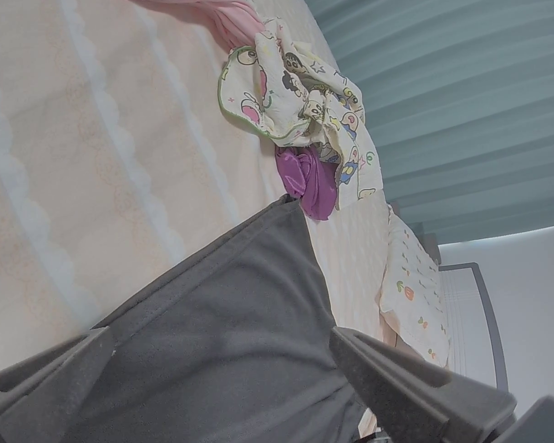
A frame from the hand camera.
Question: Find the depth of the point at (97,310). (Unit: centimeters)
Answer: ~10.9 cm

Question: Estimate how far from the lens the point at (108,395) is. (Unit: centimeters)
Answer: ~9.8 cm

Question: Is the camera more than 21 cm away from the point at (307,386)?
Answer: Yes

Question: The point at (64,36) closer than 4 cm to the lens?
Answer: No

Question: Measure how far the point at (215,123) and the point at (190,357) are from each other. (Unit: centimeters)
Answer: ~21.5 cm

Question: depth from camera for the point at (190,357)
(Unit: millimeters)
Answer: ~153 mm

